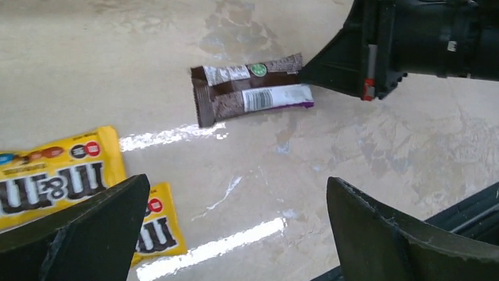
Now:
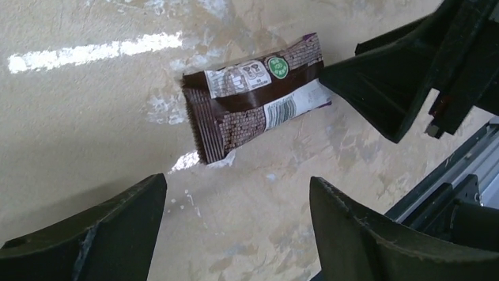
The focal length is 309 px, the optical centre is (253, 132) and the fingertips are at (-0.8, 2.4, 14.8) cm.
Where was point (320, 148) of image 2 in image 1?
[354, 155]
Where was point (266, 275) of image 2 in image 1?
[315, 242]
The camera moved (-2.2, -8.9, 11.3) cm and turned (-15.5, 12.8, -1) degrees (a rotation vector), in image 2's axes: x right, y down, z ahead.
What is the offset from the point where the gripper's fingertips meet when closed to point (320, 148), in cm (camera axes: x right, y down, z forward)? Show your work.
Match in image 1: (354, 155)
Lens distortion: small
Corrected for the turn = (354, 155) rotated by (15.5, -12.8, 1) degrees = (283, 72)
Disparity in y = 72 - 148 = -76 px
Pixels from centre = 72 - 132 = -60 px
Depth = (focal length * move down - pixels from centre * move ahead) / disparity = (309 * (-8.9) - (-60) * 11.3) / (-76) = (-2750.1 - (-678)) / (-76) = -2072.1 / (-76) = 27.3 cm
Right of the camera = (x - centre x) * depth / focal length = (320 - 253) * 27.3 / 309 = 5.9 cm
Down from the camera = (y - centre y) * depth / focal length = (148 - 132) * 27.3 / 309 = 1.4 cm
Offset = (right, down, depth) - fingertips = (5.9, 1.4, 27.3) - (-0.8, 2.4, 14.8) = (6.7, -1.0, 12.5) cm
Between the fingers? no
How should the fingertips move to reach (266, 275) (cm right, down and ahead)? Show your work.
Match in image 1: (315, 242)
Lens distortion: small
Corrected for the turn = (315, 242) rotated by (15.5, -12.8, 1) degrees = (242, 153)
Disparity in y = 153 - 275 = -122 px
Pixels from centre = 153 - 132 = 21 px
Depth = (focal length * move down - pixels from centre * move ahead) / disparity = (309 * (-8.9) - 21 * 11.3) / (-122) = (-2750.1 - 237.3) / (-122) = -2987.4 / (-122) = 24.5 cm
Right of the camera = (x - centre x) * depth / focal length = (266 - 253) * 24.5 / 309 = 1.0 cm
Down from the camera = (y - centre y) * depth / focal length = (275 - 132) * 24.5 / 309 = 11.3 cm
Offset = (right, down, depth) - fingertips = (1.0, 11.3, 24.5) - (-0.8, 2.4, 14.8) = (1.8, 8.9, 9.7) cm
Between the fingers? no
